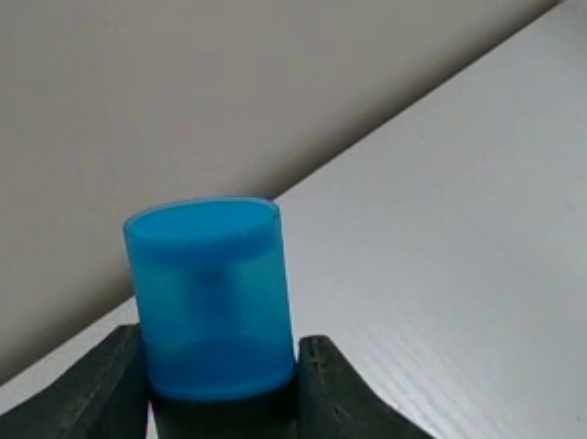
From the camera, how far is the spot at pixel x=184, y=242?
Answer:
Its depth is about 12.7 centimeters.
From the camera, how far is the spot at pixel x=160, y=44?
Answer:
Its depth is about 26.1 centimeters.
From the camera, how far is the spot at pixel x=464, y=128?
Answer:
Its depth is about 38.3 centimeters.
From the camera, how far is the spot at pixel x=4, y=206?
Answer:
Its depth is about 26.9 centimeters.
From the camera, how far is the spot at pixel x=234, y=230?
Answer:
Its depth is about 12.8 centimeters.
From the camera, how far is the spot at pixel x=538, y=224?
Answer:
Its depth is about 35.7 centimeters.
